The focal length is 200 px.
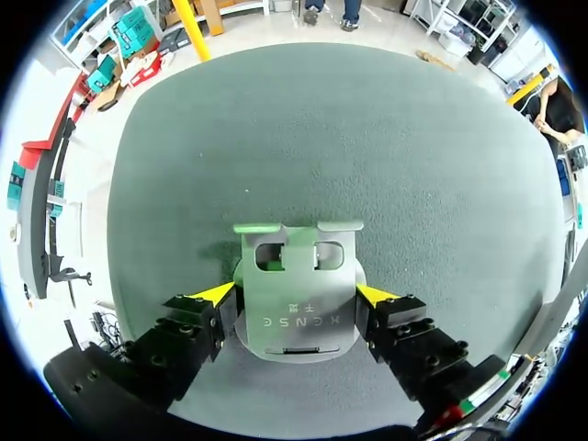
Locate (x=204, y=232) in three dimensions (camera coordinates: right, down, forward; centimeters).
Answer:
(-5.9, 1.1, 11.5)

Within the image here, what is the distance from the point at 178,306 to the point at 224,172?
8.8cm

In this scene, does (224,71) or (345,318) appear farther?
(224,71)

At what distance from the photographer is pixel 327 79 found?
0.430 ft

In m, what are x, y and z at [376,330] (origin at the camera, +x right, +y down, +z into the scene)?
(0.035, 0.050, 0.069)

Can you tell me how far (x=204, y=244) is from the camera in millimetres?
114

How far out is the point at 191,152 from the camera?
123mm

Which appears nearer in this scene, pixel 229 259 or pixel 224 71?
pixel 229 259

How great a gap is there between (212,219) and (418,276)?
145 millimetres

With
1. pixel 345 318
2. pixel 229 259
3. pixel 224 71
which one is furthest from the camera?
pixel 224 71

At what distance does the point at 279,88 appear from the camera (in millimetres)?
130

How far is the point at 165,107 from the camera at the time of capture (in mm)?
129

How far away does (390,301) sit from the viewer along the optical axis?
0.237 feet

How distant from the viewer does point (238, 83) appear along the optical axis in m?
0.131

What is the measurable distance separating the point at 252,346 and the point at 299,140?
5.19 inches

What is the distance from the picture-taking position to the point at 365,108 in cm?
12.8

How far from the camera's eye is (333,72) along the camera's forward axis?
5.22 inches

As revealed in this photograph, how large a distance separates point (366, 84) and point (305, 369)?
227 millimetres

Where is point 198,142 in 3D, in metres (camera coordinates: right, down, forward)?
(-0.071, -0.054, 0.124)

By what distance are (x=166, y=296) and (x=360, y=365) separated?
0.148m

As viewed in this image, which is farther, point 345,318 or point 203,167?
point 203,167

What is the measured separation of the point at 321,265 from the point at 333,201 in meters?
0.041

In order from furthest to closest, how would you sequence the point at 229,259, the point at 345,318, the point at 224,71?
the point at 224,71
the point at 229,259
the point at 345,318
